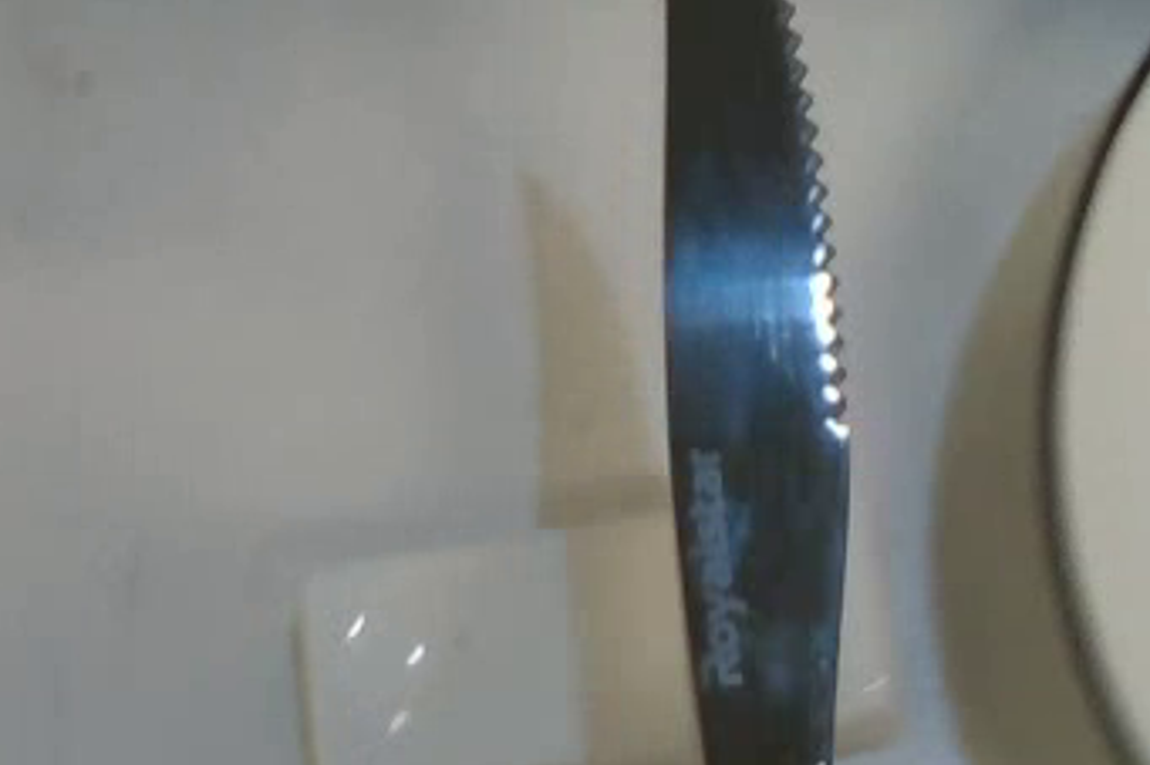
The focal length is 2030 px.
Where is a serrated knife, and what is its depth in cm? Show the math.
Location: (753, 325)
Opposite edges: (673, 446), (848, 434)
Size in the image = sqrt((848 - 673)^2 + (446 - 434)^2) = 175 px
Actual size ≈ 1.4 cm
Distance = focal length * actual size / size in the image = 2030 * 1.4 / 175 = 16.2 cm
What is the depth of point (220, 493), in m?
0.286
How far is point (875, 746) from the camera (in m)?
0.262
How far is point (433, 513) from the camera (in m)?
0.280
